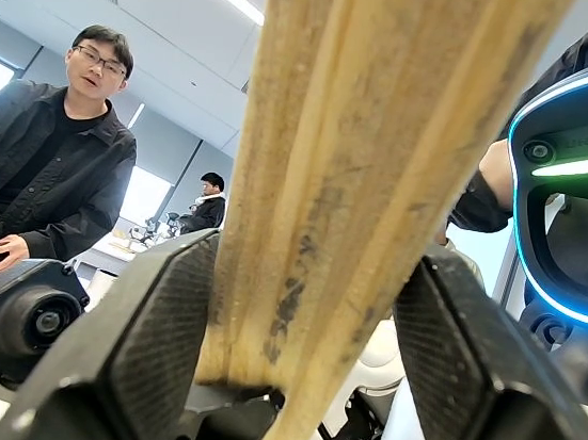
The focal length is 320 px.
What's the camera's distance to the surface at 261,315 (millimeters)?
85

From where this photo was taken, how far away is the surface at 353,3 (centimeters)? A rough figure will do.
6

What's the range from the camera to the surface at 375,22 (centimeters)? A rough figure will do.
6

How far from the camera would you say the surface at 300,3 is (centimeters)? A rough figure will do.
6

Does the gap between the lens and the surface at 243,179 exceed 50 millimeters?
Yes

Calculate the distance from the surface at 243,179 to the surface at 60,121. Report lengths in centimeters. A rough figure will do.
129

